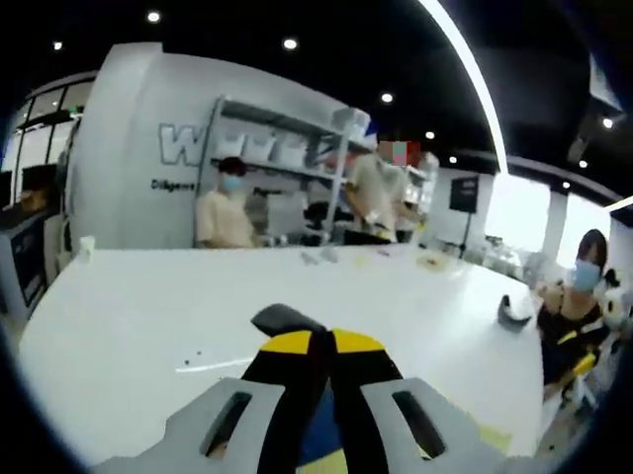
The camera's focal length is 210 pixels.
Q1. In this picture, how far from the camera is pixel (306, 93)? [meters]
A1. About 2.565 m.

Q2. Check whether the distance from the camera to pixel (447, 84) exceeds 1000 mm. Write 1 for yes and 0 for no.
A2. 1

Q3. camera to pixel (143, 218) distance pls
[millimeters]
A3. About 1719 mm.

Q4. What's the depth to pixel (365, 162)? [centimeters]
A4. About 151.2 cm.

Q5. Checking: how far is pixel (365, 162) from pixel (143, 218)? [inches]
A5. About 92.7 in.

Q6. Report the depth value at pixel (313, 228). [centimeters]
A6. About 236.4 cm.

